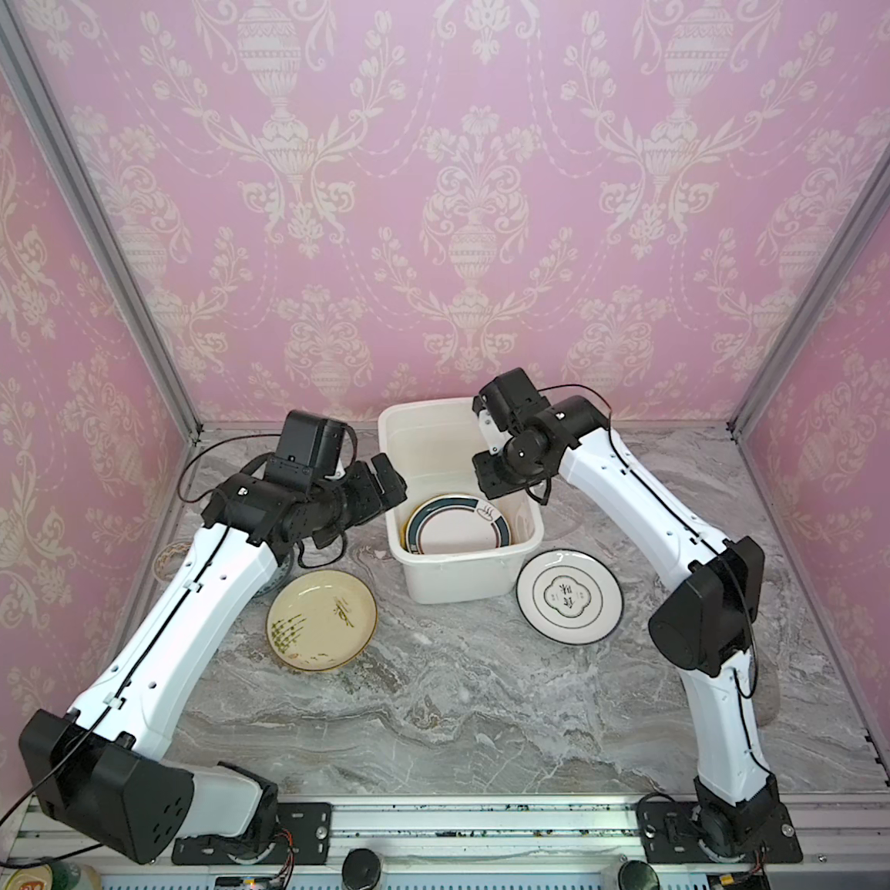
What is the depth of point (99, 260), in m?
0.935
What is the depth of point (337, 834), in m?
0.773
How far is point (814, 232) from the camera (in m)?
0.933
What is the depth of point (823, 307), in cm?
100.7
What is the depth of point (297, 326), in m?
1.082
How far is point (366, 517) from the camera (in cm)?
67.4
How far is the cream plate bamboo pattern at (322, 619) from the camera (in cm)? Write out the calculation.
Actual size: about 19.3 cm
Edge pixels: (263, 619), (381, 619)
Apparent size = 381 - 263 = 118 px
Focal length: about 570 px
Distance from the camera = focal length * actual size / apparent size = 570 * 19.3 / 118 = 93.2 cm
